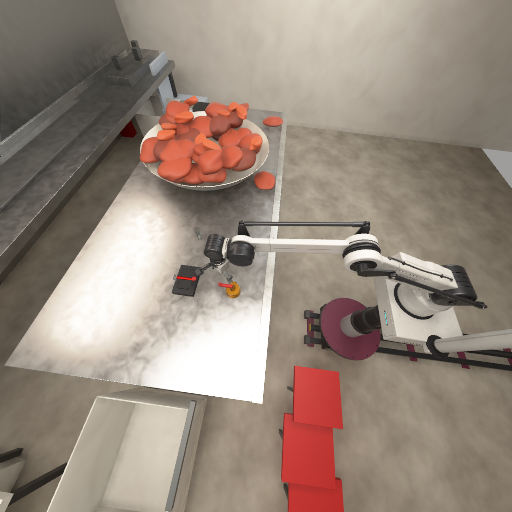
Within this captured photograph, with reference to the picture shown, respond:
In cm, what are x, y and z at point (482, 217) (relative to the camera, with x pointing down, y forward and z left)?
(-50.9, 258.8, -299.2)

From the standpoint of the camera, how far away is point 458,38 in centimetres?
239.6

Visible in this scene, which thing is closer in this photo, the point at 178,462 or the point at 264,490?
the point at 178,462

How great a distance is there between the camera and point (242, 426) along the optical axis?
1.426 metres

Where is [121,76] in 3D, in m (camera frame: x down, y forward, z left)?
(-1.880, 2.052, 1.409)

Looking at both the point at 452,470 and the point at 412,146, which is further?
the point at 412,146

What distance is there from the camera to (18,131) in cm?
154.5

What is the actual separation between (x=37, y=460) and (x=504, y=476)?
125.01 inches

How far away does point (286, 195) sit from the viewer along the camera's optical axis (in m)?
2.607

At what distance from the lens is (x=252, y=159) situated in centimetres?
128.5

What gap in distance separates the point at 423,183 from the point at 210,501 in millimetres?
4124

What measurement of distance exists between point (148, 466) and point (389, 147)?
479.1 centimetres

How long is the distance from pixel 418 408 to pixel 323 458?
0.964 m

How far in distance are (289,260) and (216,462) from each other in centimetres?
169.0

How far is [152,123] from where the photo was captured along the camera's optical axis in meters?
2.373

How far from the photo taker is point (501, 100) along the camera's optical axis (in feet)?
9.310

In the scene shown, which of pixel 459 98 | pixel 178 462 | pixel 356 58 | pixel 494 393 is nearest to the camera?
pixel 178 462

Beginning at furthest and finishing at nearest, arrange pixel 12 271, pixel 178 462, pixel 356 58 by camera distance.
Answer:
pixel 356 58, pixel 12 271, pixel 178 462

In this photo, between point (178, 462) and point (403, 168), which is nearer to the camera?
point (178, 462)

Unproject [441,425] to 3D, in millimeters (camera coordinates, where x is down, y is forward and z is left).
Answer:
(1286, 1486, -1407)

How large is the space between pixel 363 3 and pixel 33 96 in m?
3.530

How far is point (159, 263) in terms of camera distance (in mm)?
1099

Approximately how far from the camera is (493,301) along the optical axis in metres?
2.007
